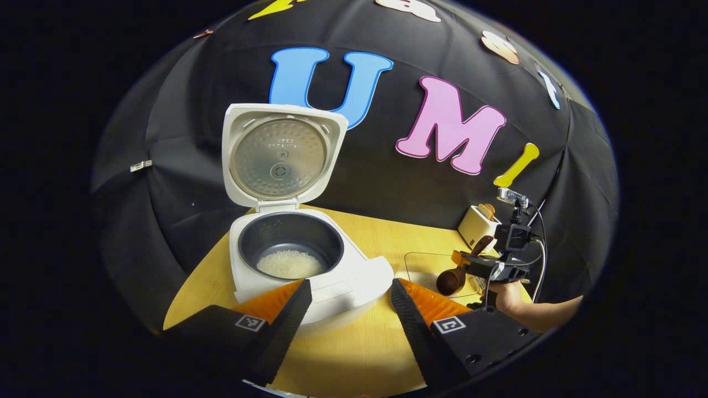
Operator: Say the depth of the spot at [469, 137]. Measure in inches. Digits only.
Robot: 17.6
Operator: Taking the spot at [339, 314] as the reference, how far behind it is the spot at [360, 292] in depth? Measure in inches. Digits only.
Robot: 1.2
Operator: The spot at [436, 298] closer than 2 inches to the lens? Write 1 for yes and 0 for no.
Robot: 0
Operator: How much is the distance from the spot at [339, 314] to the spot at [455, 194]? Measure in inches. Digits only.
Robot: 25.6
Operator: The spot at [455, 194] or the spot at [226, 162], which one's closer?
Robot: spot at [226, 162]
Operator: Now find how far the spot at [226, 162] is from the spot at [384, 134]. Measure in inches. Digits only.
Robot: 16.3
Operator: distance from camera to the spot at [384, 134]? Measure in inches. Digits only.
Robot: 18.6
